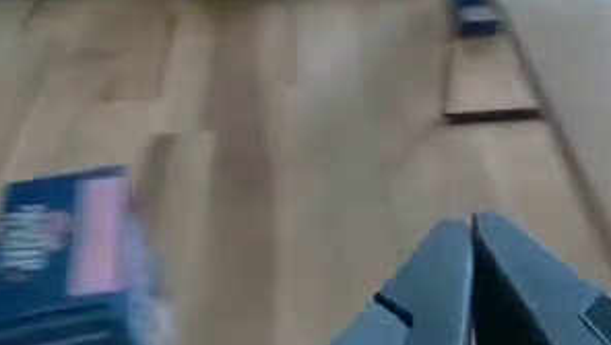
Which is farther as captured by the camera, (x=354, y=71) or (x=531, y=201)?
(x=354, y=71)

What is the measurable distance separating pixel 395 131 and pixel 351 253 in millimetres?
112

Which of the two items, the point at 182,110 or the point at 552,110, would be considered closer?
the point at 552,110

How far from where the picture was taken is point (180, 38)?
22.46 inches

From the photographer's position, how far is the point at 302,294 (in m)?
0.37

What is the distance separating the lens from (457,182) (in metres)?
0.42

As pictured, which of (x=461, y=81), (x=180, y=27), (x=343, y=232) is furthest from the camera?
(x=180, y=27)

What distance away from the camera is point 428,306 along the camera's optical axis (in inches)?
2.80

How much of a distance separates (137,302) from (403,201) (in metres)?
0.20

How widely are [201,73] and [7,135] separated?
0.451ft

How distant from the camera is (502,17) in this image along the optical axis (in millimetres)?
291

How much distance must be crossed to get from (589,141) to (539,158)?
0.22 metres

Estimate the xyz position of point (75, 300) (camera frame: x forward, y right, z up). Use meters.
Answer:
(0.226, -0.070, -0.039)

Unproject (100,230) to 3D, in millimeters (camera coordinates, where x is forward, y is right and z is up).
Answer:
(245, -69, -19)

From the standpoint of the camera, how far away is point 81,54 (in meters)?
0.56

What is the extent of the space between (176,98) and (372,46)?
0.16 meters

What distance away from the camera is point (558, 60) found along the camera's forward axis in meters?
0.26

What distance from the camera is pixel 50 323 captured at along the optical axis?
22.4 cm

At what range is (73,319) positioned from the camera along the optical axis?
225 mm

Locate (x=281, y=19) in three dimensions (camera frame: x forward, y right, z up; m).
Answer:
(0.585, -0.019, 0.133)

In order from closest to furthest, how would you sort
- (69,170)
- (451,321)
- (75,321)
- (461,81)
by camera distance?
(451,321), (75,321), (69,170), (461,81)

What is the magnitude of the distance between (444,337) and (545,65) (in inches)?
8.58

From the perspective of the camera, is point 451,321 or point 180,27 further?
point 180,27
